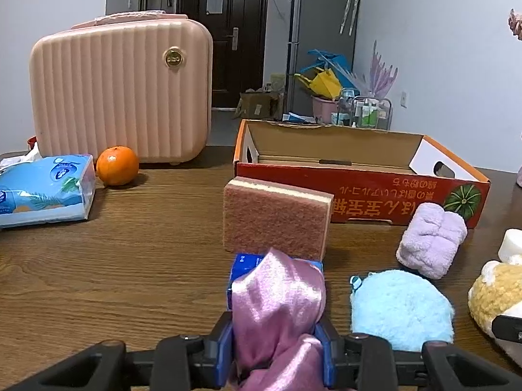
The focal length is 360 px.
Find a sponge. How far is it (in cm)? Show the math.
Location: (265, 213)
Opposite edges: (223, 212), (327, 229)
Size in the image = sqrt((327 - 223)**2 + (229 - 212)**2) = 105 px
Real size ~ 9.9 cm
Depth = focal length * real size / size in the image = 360 * 9.9 / 105 = 33.9 cm
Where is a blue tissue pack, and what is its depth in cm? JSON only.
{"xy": [43, 190], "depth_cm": 35.7}
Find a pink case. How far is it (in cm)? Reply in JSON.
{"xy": [118, 79], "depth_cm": 46.7}
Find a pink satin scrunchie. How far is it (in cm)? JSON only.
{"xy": [278, 302], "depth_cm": 13.1}
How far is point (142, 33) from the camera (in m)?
0.44
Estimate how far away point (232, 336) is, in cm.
12.5
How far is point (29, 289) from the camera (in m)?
0.28
